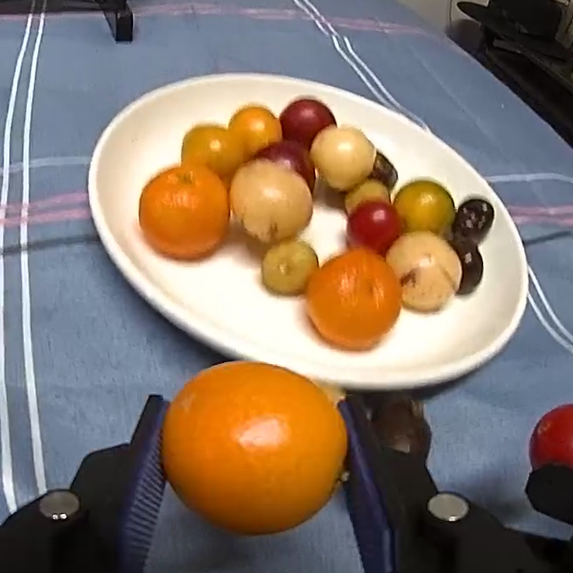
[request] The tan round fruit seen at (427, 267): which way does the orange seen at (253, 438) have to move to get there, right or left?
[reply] Right
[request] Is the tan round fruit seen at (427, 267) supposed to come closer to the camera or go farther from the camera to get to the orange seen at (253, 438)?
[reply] Closer
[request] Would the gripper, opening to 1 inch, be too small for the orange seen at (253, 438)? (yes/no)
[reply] Yes
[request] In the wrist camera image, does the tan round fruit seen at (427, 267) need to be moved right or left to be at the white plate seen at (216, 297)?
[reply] Left
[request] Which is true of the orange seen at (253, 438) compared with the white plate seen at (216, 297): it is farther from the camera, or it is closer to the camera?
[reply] Closer
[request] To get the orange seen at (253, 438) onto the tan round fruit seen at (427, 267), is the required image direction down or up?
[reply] Up
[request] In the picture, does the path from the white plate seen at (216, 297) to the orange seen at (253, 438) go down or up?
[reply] Down
